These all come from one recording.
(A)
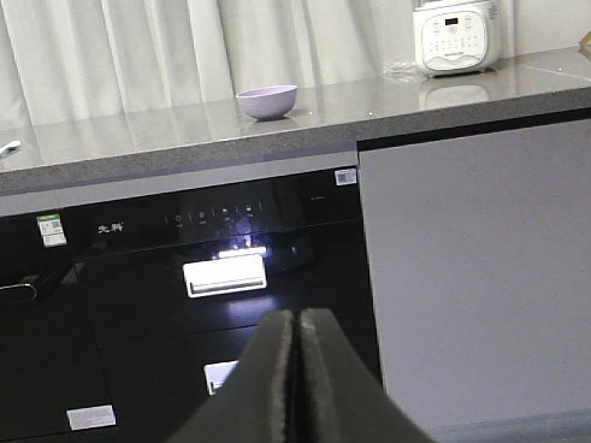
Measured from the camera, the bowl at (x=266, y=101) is 1.3 m away.
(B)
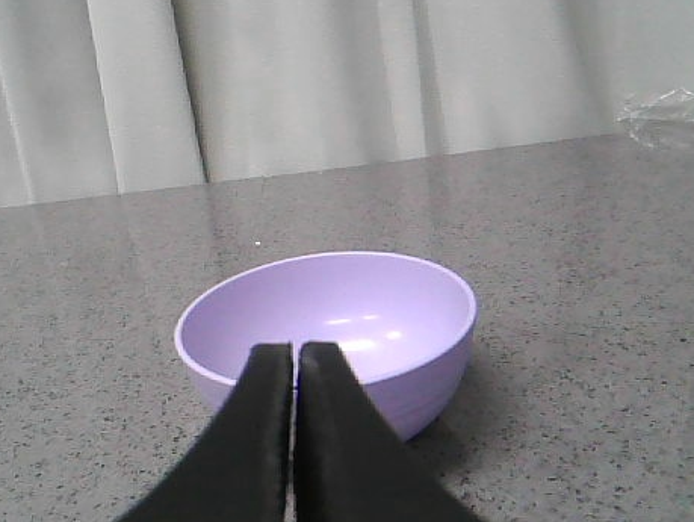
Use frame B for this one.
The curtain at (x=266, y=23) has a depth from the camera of 0.7 m.
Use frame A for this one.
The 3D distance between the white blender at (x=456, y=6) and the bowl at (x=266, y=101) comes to 0.5 m.
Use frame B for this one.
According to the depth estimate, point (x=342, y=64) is 0.8 m from the camera.
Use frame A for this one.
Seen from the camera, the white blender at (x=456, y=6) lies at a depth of 1.4 m.
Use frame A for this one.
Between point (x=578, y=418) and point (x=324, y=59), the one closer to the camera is point (x=578, y=418).
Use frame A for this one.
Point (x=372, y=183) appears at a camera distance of 1.2 m.
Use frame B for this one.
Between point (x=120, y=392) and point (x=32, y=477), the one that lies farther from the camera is point (x=120, y=392).
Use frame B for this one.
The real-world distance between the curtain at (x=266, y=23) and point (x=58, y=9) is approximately 0.2 m.
